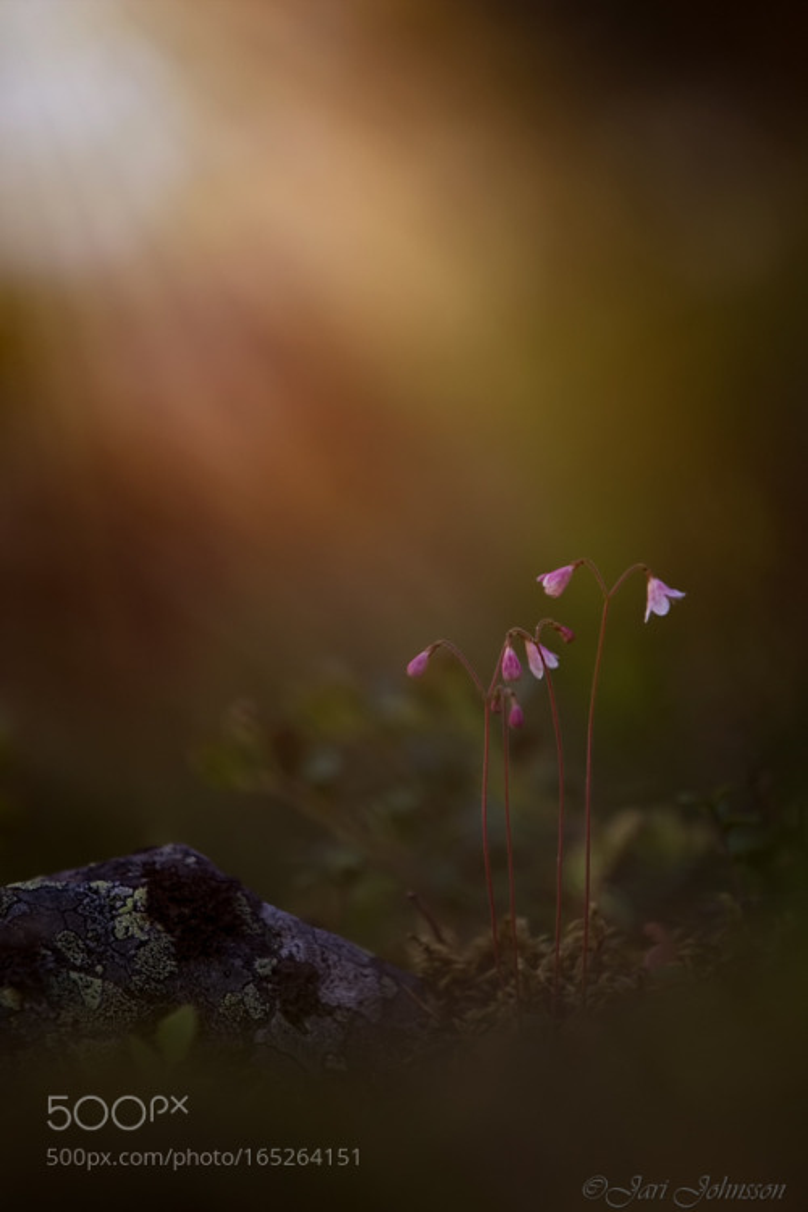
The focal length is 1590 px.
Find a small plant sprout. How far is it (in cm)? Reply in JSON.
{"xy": [653, 605], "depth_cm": 30.3}
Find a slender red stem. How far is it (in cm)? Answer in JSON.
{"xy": [587, 797], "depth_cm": 29.0}
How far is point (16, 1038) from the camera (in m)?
0.26
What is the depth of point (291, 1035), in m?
0.28
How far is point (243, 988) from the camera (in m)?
0.28
